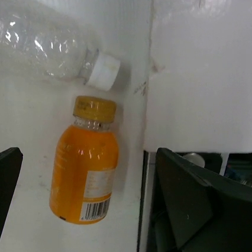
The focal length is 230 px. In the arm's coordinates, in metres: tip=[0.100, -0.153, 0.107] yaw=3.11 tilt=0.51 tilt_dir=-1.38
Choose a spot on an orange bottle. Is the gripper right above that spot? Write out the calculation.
Orange bottle: at (85, 172)
Spot straight below the gripper: (103, 118)
Error right in the image ≈ -0.012 m
Error up in the image ≈ -0.041 m
Image right, in the arm's axes = (cos(yaw), sin(yaw)) = (cos(3.11), sin(3.11)) = (-1.000, 0.032)
Image up, in the arm's axes = (-sin(yaw), cos(yaw)) = (-0.032, -1.000)
Move = error right * image right + error up * image up = -0.012 * (-1.000, 0.032) + (-0.041) * (-0.032, -1.000) = (0.013, 0.041) m
Goal = tip + move = (0.100, -0.153) + (0.013, 0.041) = (0.113, -0.112) m
Length of the move = sqrt(0.013^2 + 0.041^2) = 0.043 m
Lined up (within 0.02 m)? 0.043 >= 0.02, so no
